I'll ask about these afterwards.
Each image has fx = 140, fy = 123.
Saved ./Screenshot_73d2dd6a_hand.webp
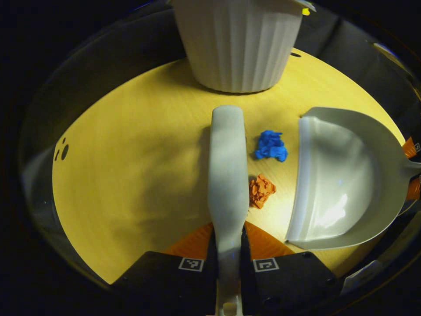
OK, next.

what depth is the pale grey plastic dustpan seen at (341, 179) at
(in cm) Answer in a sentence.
The pale grey plastic dustpan seen at (341, 179) is at a depth of 13.0 centimeters.
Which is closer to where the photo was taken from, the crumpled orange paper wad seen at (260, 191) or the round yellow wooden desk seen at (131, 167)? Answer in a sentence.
Looking at the crumpled orange paper wad seen at (260, 191) and the round yellow wooden desk seen at (131, 167), what sits nearer the lens is the crumpled orange paper wad.
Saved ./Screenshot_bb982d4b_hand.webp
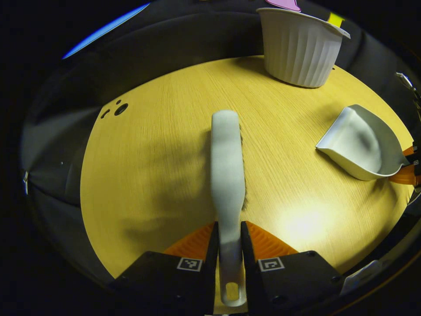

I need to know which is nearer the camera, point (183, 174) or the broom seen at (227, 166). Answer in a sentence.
Point (183, 174) and the broom seen at (227, 166) differ in depth, and the closer of them is the broom seen at (227, 166).
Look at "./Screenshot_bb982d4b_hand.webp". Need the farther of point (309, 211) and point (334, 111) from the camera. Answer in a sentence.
Between point (309, 211) and point (334, 111), the more distant from the lens is point (334, 111).
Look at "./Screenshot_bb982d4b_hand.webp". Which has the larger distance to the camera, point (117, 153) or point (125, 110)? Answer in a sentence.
Looking at point (117, 153) and point (125, 110), the one further back is point (125, 110).
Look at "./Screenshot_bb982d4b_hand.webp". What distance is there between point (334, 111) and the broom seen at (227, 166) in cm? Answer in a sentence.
Taking depth into account, point (334, 111) and the broom seen at (227, 166) are 30.0 centimeters apart.
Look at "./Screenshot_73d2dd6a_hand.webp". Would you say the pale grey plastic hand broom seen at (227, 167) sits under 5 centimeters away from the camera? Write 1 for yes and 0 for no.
0
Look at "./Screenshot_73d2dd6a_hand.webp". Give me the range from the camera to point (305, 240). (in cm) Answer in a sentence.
From the lens, point (305, 240) is about 11.4 centimeters away.
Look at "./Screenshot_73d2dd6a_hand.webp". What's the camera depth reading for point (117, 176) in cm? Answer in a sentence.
Relative to the camera, point (117, 176) sits at a depth of 18.2 centimeters.
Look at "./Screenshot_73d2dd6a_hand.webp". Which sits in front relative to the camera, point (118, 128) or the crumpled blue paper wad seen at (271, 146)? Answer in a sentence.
Looking at point (118, 128) and the crumpled blue paper wad seen at (271, 146), the camera sits closer to the crumpled blue paper wad seen at (271, 146).
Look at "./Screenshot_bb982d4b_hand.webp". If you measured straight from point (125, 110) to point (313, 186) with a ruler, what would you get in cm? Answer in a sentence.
Between point (125, 110) and point (313, 186), the distance is 45.3 centimeters.
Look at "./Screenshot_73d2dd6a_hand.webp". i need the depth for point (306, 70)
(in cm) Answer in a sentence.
Measured from the camera, point (306, 70) is 22.5 centimeters away.
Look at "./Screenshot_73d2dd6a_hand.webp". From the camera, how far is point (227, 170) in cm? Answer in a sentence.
In camera coordinates, point (227, 170) has a depth of 11.9 centimeters.
